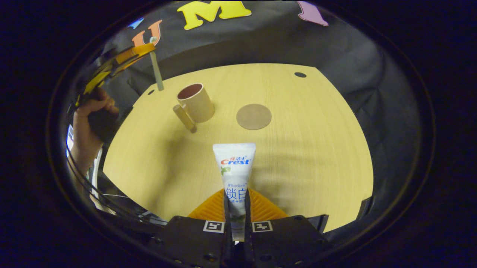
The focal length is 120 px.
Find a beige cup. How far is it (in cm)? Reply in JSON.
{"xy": [196, 106], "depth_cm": 25.2}
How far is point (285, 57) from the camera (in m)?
0.41
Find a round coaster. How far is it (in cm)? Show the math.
Pixel: (254, 114)
Edges: (236, 116), (271, 116)
Size in the image = 271 - 236 = 35 px
True size ≈ 8.8 cm
Depth = focal length * true size / size in the image = 120 * 8.8 / 35 = 30.2 cm
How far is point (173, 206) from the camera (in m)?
0.19
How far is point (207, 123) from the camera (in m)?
0.30
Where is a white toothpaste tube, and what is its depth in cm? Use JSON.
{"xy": [234, 153], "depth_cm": 12.9}
